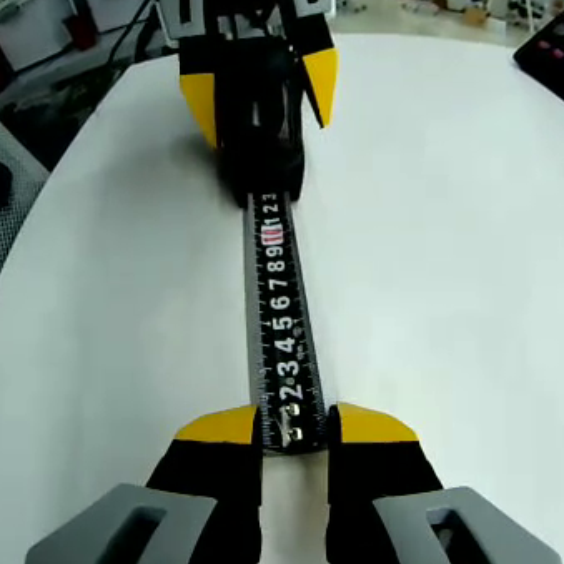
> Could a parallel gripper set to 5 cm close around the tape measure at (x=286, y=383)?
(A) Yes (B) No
(A)
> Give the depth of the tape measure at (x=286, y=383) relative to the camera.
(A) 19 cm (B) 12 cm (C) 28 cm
(B)
